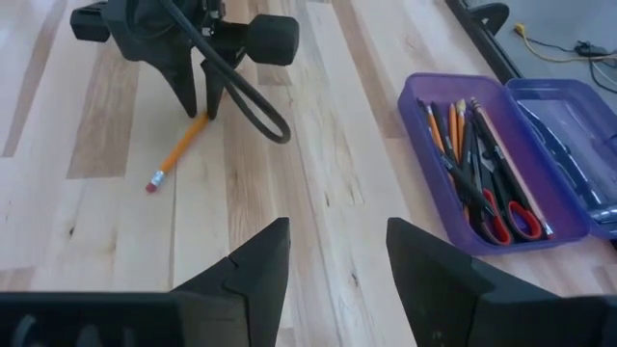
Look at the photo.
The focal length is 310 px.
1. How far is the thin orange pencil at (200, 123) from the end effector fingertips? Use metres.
0.256
